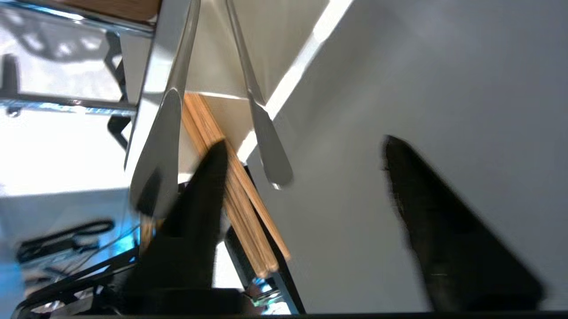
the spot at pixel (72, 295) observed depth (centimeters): 37
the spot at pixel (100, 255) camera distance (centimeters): 141
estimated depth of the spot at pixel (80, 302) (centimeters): 38
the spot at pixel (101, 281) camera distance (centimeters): 38
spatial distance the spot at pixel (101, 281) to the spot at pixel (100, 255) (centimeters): 125
